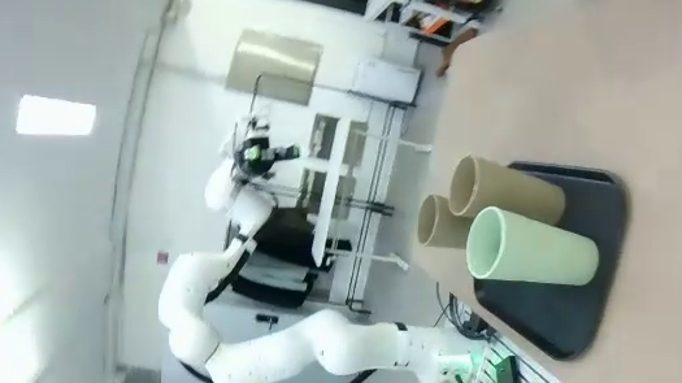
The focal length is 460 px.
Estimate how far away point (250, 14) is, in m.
3.915
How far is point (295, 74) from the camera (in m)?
4.097
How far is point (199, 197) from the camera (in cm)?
423.3
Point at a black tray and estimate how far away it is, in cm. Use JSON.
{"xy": [557, 317], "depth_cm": 62.8}
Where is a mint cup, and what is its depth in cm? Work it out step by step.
Location: (517, 248)
Opposite edges: (530, 281), (534, 221)
Size in pixels = sqrt((534 - 530)^2 + (281 - 221)^2) = 60 px
True size: about 7.3 cm
Depth = focal length * true size / size in pixels = 460 * 7.3 / 60 = 56.0 cm
